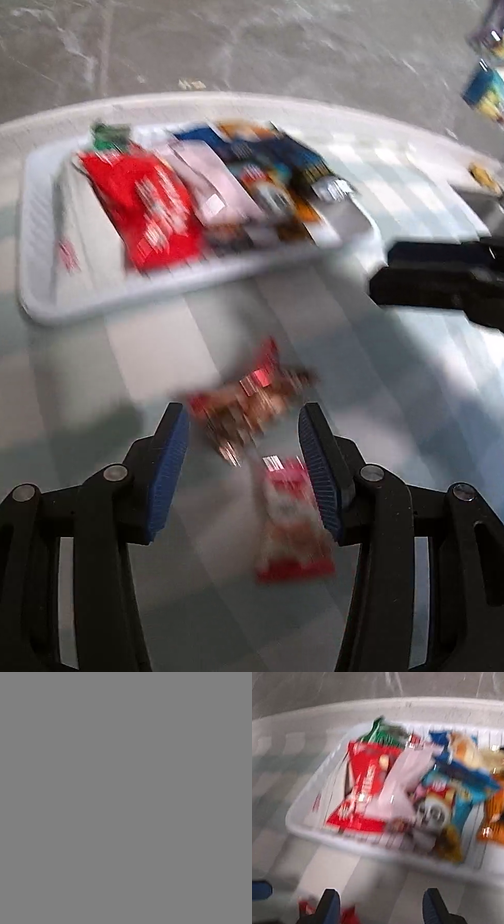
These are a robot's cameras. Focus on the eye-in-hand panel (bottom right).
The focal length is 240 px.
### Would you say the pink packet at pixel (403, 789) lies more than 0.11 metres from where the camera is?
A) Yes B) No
A

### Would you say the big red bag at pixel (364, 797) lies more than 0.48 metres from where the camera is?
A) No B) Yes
A

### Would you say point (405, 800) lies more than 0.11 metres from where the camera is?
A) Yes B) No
A

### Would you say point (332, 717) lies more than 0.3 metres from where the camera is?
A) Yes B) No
A

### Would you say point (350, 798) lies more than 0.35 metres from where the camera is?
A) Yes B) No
B

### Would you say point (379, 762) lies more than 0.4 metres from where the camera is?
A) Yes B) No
B

